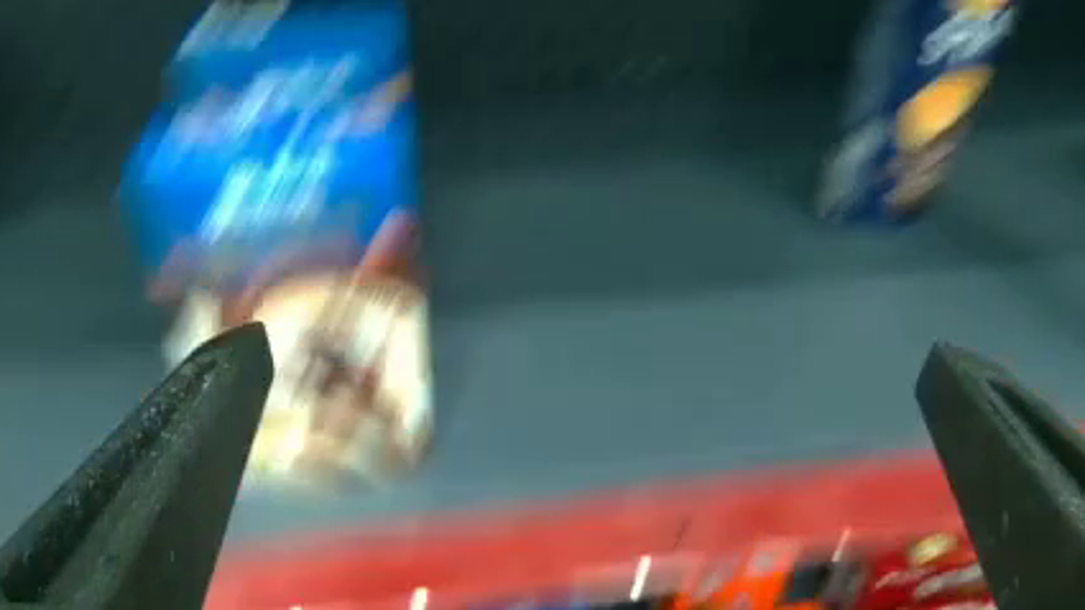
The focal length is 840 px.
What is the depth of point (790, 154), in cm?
56.6
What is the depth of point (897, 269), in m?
0.486
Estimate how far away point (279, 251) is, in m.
0.298
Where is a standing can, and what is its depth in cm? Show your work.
Location: (927, 80)
Endpoints: (859, 45), (979, 97)
Size in pixels = sqrt((979 - 859)^2 + (97 - 45)^2) = 131 px
Physical size ≈ 7.3 cm
Depth = focal length * physical size / size in pixels = 840 * 7.3 / 131 = 46.8 cm
